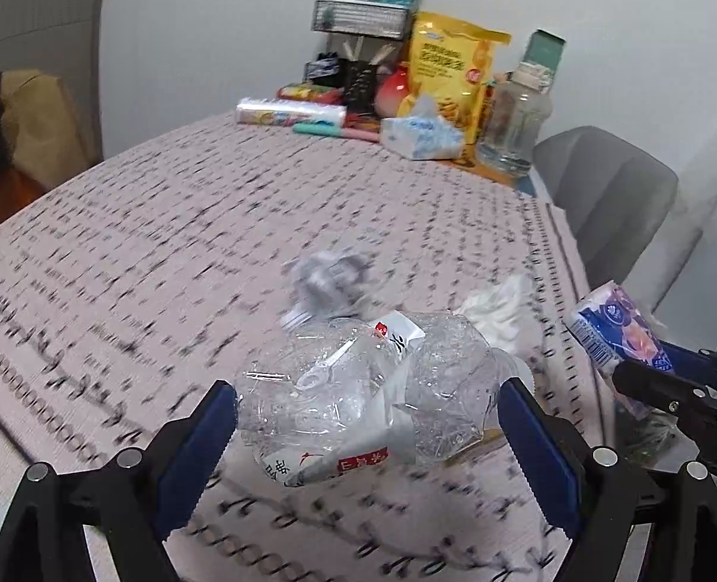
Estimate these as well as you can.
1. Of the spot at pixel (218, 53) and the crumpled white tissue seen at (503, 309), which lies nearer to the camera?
The crumpled white tissue seen at (503, 309).
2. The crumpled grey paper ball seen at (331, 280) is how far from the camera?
23 centimeters.
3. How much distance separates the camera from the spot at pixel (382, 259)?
34 centimeters.
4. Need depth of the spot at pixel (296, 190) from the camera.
42 centimeters.
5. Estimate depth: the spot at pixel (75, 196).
34 centimeters.
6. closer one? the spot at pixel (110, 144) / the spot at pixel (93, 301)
The spot at pixel (93, 301).
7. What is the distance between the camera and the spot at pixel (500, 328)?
25 centimeters.
